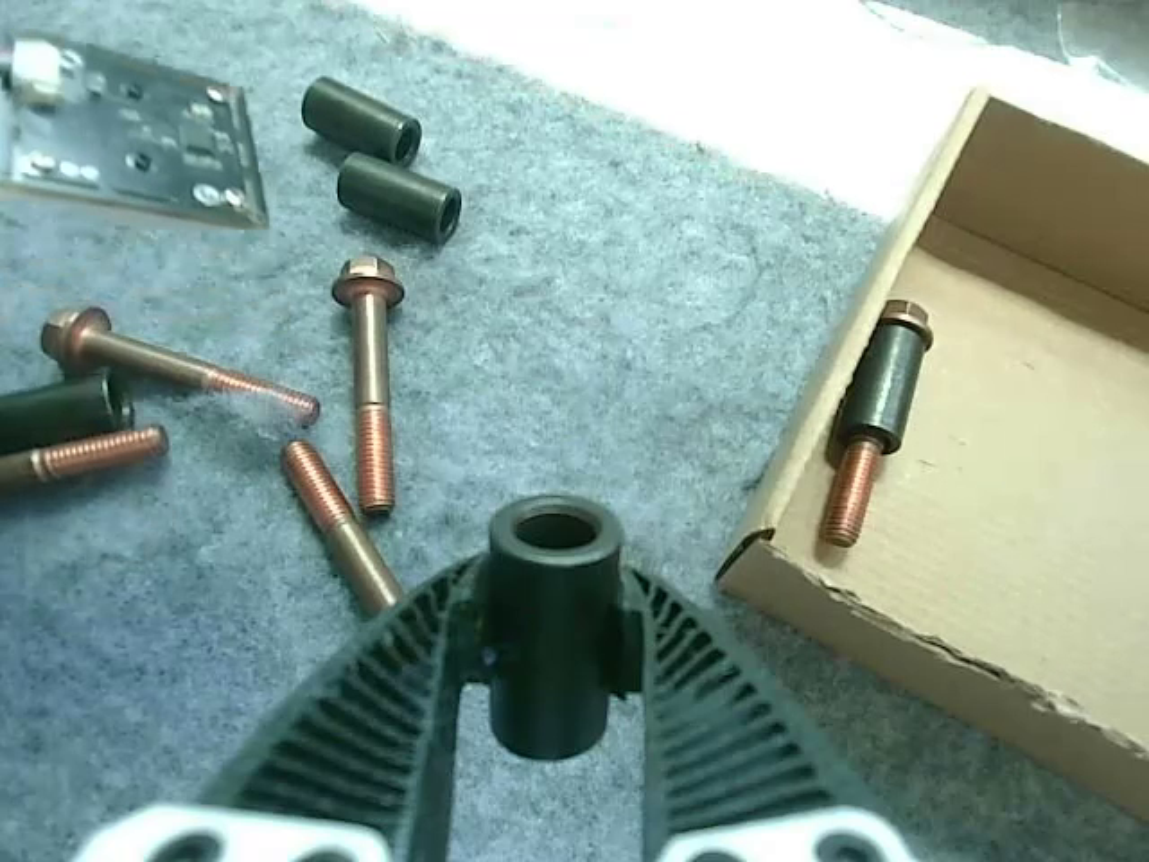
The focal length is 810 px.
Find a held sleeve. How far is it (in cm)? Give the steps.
Pixel: (548, 690)
Opposite edges: (482, 634), (621, 621)
Size in pixels = √((621 − 482)² + (634 − 621)²) = 140 px
Physical size ≈ 2.0 cm
Depth = focal length × physical size ÷ size in pixels = 810 × 2.0 ÷ 140 = 11.6 cm
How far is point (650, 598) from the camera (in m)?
0.118
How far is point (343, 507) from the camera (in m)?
0.213
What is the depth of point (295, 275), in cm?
24.7
